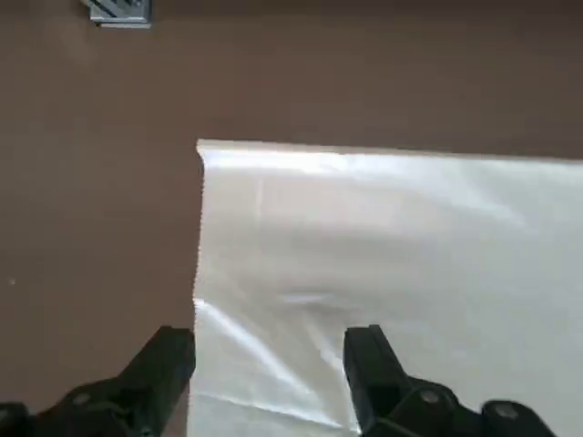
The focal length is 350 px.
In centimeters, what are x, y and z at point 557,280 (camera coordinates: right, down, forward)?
(29.1, 6.5, 38.7)

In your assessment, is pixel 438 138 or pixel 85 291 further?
pixel 85 291

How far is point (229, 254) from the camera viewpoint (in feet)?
1.48

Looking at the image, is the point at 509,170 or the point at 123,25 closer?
the point at 509,170

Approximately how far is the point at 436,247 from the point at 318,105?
21.9 cm

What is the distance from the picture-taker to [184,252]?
0.46 m

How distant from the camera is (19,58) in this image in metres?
0.49

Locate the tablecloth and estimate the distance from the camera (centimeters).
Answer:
(409, 237), 41.2 centimeters

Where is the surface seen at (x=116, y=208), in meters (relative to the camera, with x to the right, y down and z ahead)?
(-0.242, -0.018, 0.476)

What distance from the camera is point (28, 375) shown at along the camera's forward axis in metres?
0.51

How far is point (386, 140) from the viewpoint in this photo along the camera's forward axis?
1.354 feet

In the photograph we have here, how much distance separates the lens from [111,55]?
0.47 metres

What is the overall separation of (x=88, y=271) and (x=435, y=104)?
1.643 ft

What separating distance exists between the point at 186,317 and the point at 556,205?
462 mm

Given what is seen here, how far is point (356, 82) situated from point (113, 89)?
0.32 meters

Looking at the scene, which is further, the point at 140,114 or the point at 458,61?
the point at 140,114

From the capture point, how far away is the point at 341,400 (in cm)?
43.5

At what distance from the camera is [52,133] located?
19.20 inches
